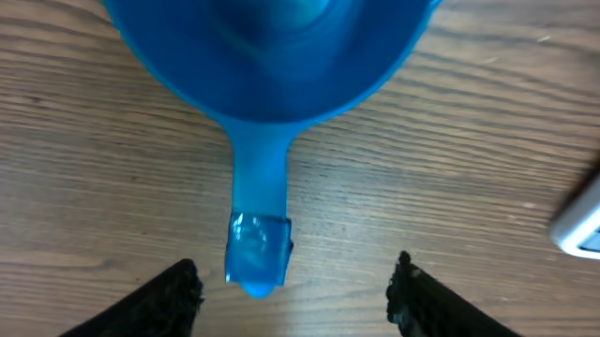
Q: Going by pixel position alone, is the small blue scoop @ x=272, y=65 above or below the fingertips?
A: above
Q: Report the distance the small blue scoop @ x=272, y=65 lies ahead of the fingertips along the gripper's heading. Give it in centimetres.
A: 5.8 cm
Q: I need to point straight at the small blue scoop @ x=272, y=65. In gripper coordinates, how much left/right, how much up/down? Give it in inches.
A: left by 0.4 in and up by 2.2 in
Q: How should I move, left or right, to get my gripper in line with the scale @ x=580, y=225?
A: right
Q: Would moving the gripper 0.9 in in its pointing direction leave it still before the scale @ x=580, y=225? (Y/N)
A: Y
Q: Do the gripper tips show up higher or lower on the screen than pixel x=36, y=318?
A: higher
